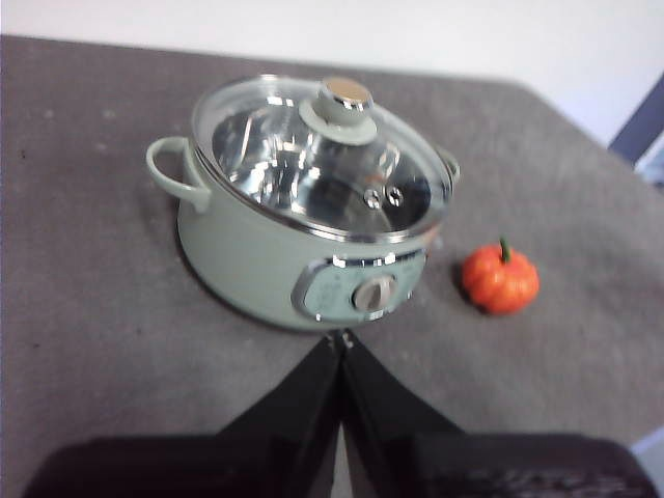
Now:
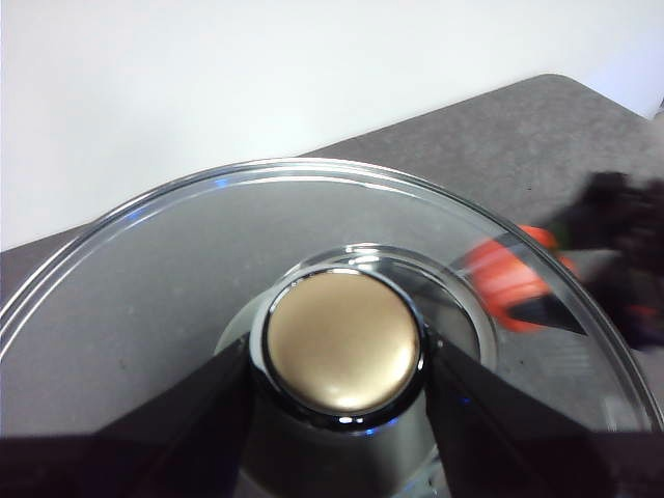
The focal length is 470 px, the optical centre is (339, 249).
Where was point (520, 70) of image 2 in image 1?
[495, 60]
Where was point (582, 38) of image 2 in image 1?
[554, 53]
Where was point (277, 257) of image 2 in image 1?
out of view
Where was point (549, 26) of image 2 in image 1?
[531, 26]
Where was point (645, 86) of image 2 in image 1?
[590, 130]
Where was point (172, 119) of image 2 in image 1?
out of view
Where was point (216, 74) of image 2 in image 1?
out of view
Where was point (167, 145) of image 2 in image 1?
out of view
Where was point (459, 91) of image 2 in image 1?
[437, 57]
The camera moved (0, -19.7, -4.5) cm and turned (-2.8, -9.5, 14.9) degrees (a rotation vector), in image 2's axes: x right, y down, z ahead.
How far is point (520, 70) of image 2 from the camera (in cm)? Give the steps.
Same point in image 1: (495, 60)
Lens distortion: small
Without the rotation = (495, 60) rotated by (2.8, 9.5, -14.9) degrees = (528, -28)
Parallax in y = -28 - 70 = -98 px
Pixels from centre = -28 - 249 = -277 px
Depth = (focal length × move down - pixels from centre × move ahead) / parallax = (470 × (-19.7) - (-277) × (-4.5)) / (-98) = (-9259 - 1246.5) / (-98) = -10505.5 / (-98) = 107.2 cm
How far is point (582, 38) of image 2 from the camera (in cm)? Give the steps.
Same point in image 1: (554, 53)
Lens distortion: small
Without the rotation = (554, 53) rotated by (2.8, 9.5, -14.9) degrees = (593, -59)
Parallax in y = -59 - 38 = -97 px
Pixels from centre = -59 - 249 = -308 px
Depth = (focal length × move down - pixels from centre × move ahead) / parallax = (470 × (-19.7) - (-308) × (-4.5)) / (-97) = (-9259 - 1386) / (-97) = -10645 / (-97) = 109.7 cm
